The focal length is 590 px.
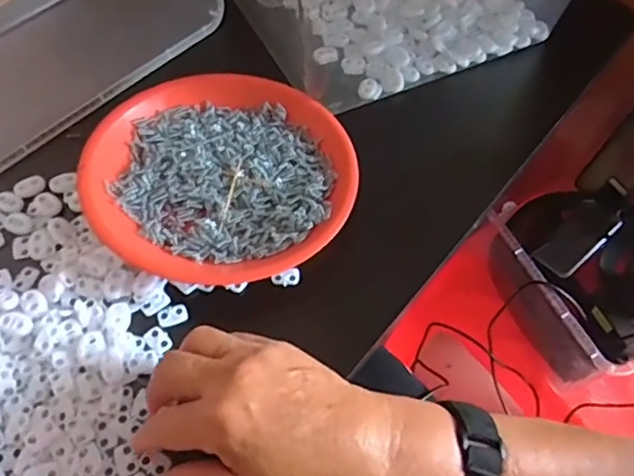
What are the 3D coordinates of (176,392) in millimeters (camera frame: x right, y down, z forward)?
(-75, 83, 316)

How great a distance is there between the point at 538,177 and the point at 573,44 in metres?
0.31

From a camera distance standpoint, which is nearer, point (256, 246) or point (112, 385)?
point (112, 385)

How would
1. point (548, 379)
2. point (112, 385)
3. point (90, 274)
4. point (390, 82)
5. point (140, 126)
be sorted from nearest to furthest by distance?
point (112, 385) < point (90, 274) < point (140, 126) < point (390, 82) < point (548, 379)

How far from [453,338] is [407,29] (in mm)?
359

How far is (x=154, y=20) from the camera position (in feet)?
1.95

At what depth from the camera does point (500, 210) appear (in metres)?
0.79

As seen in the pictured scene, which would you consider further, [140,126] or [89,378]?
[140,126]

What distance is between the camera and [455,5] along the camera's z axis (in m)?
0.56

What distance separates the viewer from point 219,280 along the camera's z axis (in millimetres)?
393

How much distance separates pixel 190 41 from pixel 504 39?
0.950 feet

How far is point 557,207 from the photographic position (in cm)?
79.0

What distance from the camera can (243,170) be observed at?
44.3 cm

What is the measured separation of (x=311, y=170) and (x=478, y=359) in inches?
14.36

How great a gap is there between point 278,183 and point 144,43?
10.40 inches

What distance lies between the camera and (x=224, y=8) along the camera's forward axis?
0.55 m

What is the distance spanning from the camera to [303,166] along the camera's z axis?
17.69 inches

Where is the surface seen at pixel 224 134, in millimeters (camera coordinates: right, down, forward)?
(-73, -81, 464)

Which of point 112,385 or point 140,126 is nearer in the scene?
point 112,385

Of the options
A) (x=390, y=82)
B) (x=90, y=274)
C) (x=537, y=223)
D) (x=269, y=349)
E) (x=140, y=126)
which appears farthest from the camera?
(x=537, y=223)

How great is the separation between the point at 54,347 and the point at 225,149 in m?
0.19

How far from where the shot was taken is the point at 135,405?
14.23 inches

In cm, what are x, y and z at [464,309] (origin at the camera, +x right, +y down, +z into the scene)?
(18.5, 8.9, 73.5)
